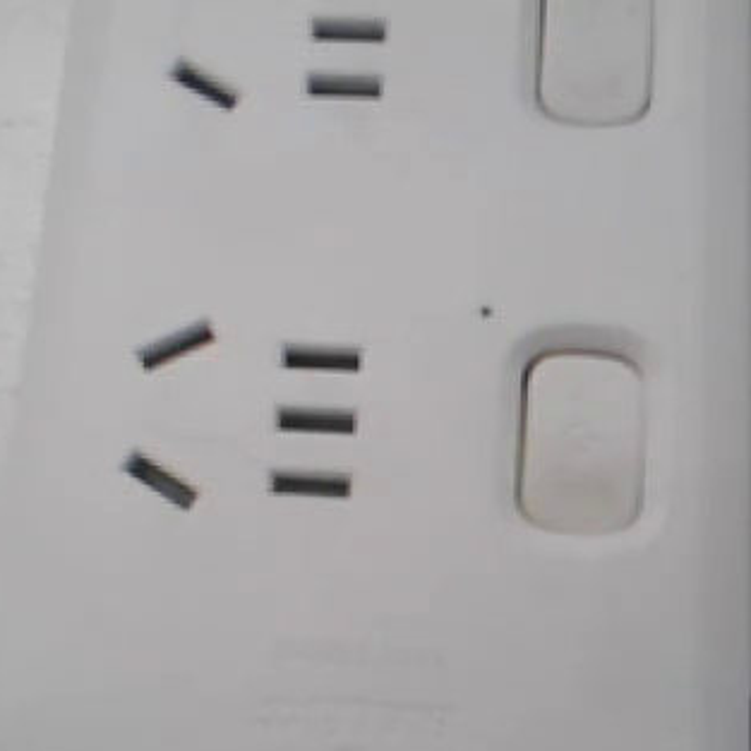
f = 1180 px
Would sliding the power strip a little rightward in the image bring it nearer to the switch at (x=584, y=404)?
yes
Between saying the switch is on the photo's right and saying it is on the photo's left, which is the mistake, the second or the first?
the second
